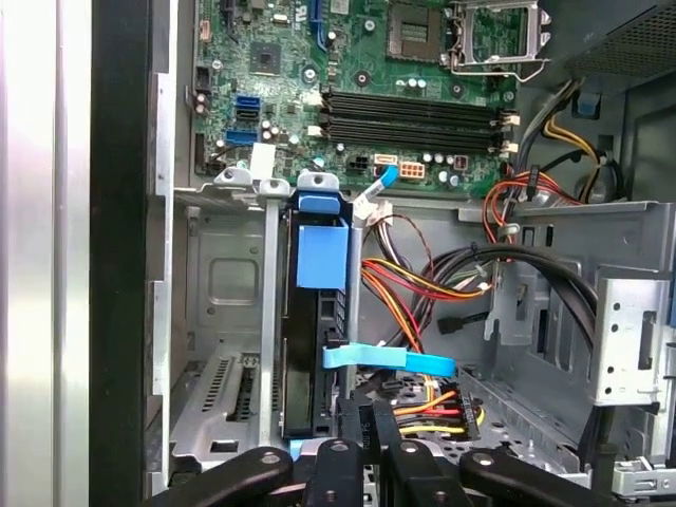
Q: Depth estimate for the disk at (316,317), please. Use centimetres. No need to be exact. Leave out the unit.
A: 18
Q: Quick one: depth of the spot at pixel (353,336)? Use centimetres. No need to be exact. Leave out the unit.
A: 19
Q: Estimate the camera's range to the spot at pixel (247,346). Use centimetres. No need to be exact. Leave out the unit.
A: 33
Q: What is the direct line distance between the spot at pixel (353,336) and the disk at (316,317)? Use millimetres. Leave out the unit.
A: 20
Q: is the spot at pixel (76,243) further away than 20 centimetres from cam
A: yes
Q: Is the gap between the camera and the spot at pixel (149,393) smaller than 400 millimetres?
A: yes
